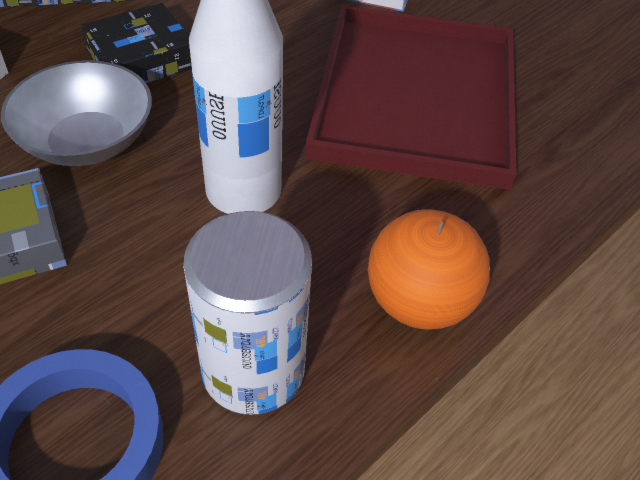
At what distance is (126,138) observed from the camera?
1.740 ft

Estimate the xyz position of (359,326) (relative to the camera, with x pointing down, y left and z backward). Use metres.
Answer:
(0.059, -0.027, -0.478)

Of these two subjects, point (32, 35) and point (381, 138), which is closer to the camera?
point (381, 138)

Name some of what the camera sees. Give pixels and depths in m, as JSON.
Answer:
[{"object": "box", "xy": [140, 42], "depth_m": 0.621}, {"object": "bowl", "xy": [77, 112], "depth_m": 0.593}]

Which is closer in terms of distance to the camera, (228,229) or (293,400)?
(228,229)

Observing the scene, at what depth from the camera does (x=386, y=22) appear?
2.278ft

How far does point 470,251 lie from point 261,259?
147mm

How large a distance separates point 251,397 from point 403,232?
0.138 m

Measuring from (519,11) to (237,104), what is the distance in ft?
1.365

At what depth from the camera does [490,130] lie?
608 mm

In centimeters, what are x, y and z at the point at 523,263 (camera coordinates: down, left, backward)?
(1.7, -15.1, -52.0)

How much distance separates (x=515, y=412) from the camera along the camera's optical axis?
1.140 metres

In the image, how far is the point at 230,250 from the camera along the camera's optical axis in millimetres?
359

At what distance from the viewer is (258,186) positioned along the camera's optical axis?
515mm

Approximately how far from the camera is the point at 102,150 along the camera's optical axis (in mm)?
522

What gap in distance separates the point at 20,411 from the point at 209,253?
0.166 m

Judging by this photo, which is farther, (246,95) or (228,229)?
(246,95)

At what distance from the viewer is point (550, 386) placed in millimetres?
1174
